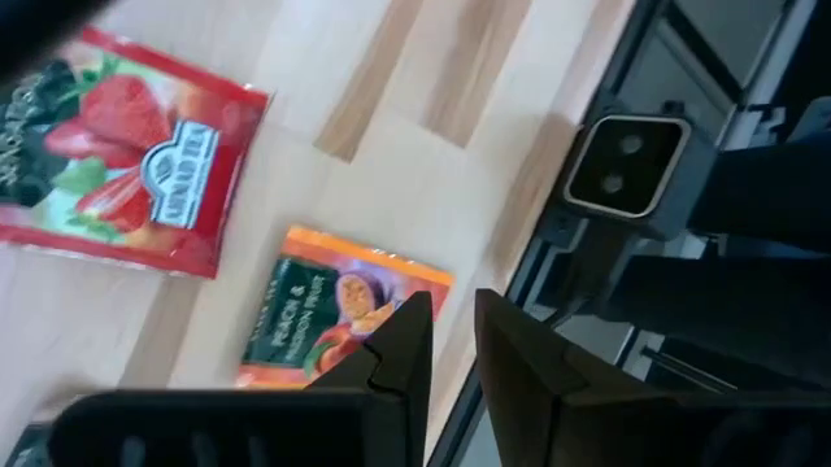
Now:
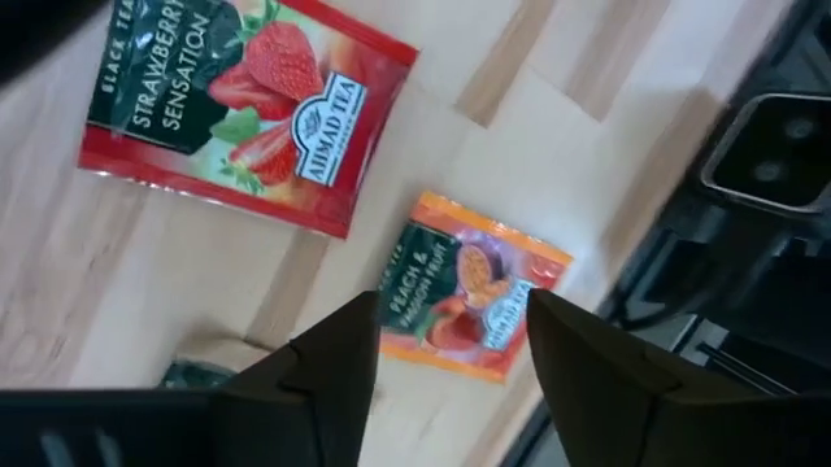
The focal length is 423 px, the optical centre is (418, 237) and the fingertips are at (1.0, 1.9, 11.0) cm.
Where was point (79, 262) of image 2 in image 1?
out of view
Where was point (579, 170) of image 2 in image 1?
[451, 195]
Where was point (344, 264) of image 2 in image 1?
[218, 305]
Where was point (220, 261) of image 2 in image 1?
[78, 314]
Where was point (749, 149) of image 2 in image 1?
[596, 166]
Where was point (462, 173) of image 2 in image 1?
[331, 205]
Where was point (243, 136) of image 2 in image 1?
[89, 186]
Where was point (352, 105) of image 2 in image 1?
[205, 149]
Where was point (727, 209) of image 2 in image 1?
[590, 218]
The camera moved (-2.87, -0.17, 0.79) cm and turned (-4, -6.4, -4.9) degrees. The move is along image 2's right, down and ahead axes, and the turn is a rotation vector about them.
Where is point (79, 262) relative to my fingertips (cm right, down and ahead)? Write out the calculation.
Same point in image 1: out of view, so can't triangulate
Depth ≈ 12.1 cm
Right of the camera = (x − centre x) × depth / focal length = (79 − 418) × 12.1 / 423 = -9.7 cm
Down from the camera = (y − centre y) × depth / focal length = (262 − 237) × 12.1 / 423 = 0.7 cm
From the fingertips = (right, down, depth) − fingertips = (-9.7, 0.7, 12.1) − (1.0, 1.9, 11.0) = (-10.7, -1.2, 1.1) cm
If I closed now, would that point be between the fingertips? no
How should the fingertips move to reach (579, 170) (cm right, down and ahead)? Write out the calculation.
Same point in image 1: (451, 195)
Lens distortion: small
Without the rotation = (451, 195) rotated by (4, 6.4, 4.9) degrees = (505, 169)
Disparity in x = 505 − 579 = -74 px
Pixels from centre = 505 − 418 = 87 px
Depth = (focal length × move right − pixels from centre × move ahead) / disparity = (423 × (-2.87) − 87 × 0.79) / (-74) = (-1214.01 − 68.73) / (-74) = -1282.74 / (-74) = 17.3 cm
Right of the camera = (x − centre x) × depth / focal length = (579 − 418) × 17.3 / 423 = 6.6 cm
Down from the camera = (y − centre y) × depth / focal length = (170 − 237) × 17.3 / 423 = -2.7 cm
From the fingertips = (right, down, depth) − fingertips = (6.6, -2.7, 17.3) − (1.0, 1.9, 11.0) = (5.6, -4.6, 6.3) cm
If I closed now, would that point be between the fingertips? no
